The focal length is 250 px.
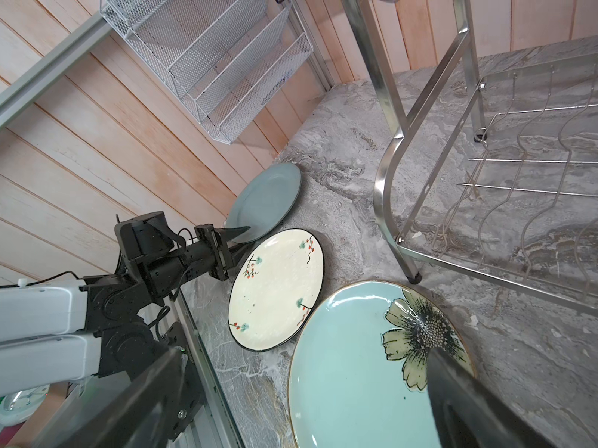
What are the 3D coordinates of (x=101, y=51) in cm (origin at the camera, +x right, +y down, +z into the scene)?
(-41.0, -33.5, 52.9)

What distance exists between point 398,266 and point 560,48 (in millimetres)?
412

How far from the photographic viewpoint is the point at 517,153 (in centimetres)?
32.1

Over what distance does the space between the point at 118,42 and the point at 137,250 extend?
453 mm

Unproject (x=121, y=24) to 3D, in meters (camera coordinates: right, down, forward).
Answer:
(-0.341, -0.358, 0.487)

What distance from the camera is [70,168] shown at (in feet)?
1.823

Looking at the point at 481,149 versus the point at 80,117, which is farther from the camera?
the point at 80,117

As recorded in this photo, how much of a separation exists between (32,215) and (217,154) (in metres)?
0.409

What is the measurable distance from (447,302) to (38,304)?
463 mm

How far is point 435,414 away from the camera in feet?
0.309

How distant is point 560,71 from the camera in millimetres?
350

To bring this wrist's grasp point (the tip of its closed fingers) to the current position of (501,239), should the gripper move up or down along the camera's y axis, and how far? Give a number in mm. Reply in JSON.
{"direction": "up", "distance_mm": 33}

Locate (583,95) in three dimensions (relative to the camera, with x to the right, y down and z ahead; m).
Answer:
(0.370, -0.156, 0.312)

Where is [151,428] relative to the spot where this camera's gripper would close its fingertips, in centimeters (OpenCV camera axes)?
(-4.2, 0.1, -2.8)

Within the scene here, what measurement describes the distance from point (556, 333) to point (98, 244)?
32.54 inches

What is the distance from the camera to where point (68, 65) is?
49.2cm

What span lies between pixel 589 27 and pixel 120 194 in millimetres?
931

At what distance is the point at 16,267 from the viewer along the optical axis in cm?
56.2

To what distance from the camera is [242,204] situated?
2.160 ft

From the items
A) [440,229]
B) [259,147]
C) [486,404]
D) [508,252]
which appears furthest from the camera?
[259,147]

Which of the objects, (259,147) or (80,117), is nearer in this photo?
(80,117)

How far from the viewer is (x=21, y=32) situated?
1.544ft

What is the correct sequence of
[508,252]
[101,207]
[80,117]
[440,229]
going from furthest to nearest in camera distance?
[101,207] > [80,117] > [440,229] > [508,252]

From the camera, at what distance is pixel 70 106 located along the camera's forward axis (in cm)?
52.7

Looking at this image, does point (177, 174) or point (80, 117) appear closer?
point (80, 117)

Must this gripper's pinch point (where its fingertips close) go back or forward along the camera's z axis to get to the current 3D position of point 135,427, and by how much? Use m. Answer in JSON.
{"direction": "back", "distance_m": 0.033}

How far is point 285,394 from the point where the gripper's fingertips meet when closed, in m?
0.279
